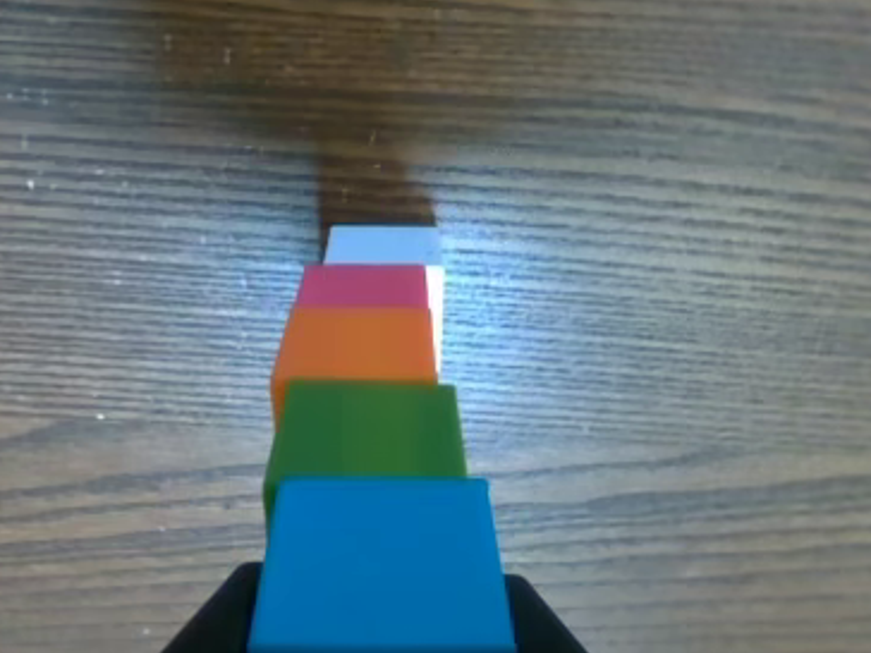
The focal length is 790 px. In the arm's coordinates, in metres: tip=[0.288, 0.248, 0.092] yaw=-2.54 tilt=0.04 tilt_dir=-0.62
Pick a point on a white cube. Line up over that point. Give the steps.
White cube: pixel (381, 245)
Going straight down, the gripper lands at: (379, 615)
Error right in the picture ≈ -0.003 m
Error up in the picture ≈ 0.019 m
Picture right, in the arm's axes = (cos(yaw), sin(yaw)) = (cos(-2.54), sin(-2.54)) = (-0.824, -0.566)
Picture up, in the arm's axes = (-sin(yaw), cos(yaw)) = (0.566, -0.824)
Move = error right × picture right + error up × picture up = -0.003 × (-0.824, -0.566) + 0.019 × (0.566, -0.824) = (0.013, -0.014) m
Goal = tip + move = (0.288, 0.248) + (0.013, -0.014) = (0.301, 0.234) m
Distance to move = √(0.013² + (-0.014)²) = 0.019 m
Lined up before moving (within 0.02 m)? 0.019 < 0.02, so yes
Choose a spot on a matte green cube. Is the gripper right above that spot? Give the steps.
Matte green cube: pixel (367, 434)
Going straight down, the gripper lands at: (379, 615)
Error right in the picture ≈ -0.003 m
Error up in the picture ≈ 0.018 m
Picture right, in the arm's axes = (cos(yaw), sin(yaw)) = (cos(-2.54), sin(-2.54)) = (-0.824, -0.566)
Picture up, in the arm's axes = (-sin(yaw), cos(yaw)) = (0.566, -0.824)
Move = error right × picture right + error up × picture up = -0.003 × (-0.824, -0.566) + 0.018 × (0.566, -0.824) = (0.013, -0.013) m
Goal = tip + move = (0.288, 0.248) + (0.013, -0.013) = (0.301, 0.235) m
Distance to move = √(0.013² + (-0.013)²) = 0.018 m
Lined up (within 0.02 m)? 0.018 < 0.02, so yes
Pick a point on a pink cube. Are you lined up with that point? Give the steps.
Pink cube: pixel (362, 288)
Going straight down, the gripper lands at: (379, 615)
Error right in the picture ≈ -0.005 m
Error up in the picture ≈ 0.023 m
Picture right, in the arm's axes = (cos(yaw), sin(yaw)) = (cos(-2.54), sin(-2.54)) = (-0.824, -0.566)
Picture up, in the arm's axes = (-sin(yaw), cos(yaw)) = (0.566, -0.824)
Move = error right × picture right + error up × picture up = -0.005 × (-0.824, -0.566) + 0.023 × (0.566, -0.824) = (0.017, -0.016) m
Goal = tip + move = (0.288, 0.248) + (0.017, -0.016) = (0.305, 0.232) m
Distance to move = √(0.017² + (-0.016)²) = 0.023 m
Lined up (within 0.02 m)? 0.023 ≥ 0.02, so no
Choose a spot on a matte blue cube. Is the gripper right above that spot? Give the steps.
Matte blue cube: pixel (381, 563)
Going straight down, the gripper lands at: (379, 615)
Error right in the picture ≈ 0.000 m
Error up in the picture ≈ 0.018 m
Picture right, in the arm's axes = (cos(yaw), sin(yaw)) = (cos(-2.54), sin(-2.54)) = (-0.824, -0.566)
Picture up, in the arm's axes = (-sin(yaw), cos(yaw)) = (0.566, -0.824)
Move = error right × picture right + error up × picture up = 0.000 × (-0.824, -0.566) + 0.018 × (0.566, -0.824) = (0.010, -0.015) m
Goal = tip + move = (0.288, 0.248) + (0.010, -0.015) = (0.298, 0.233) m
Distance to move = √(0.010² + (-0.015)²) = 0.018 m
Lined up (within 0.02 m)? 0.018 < 0.02, so yes
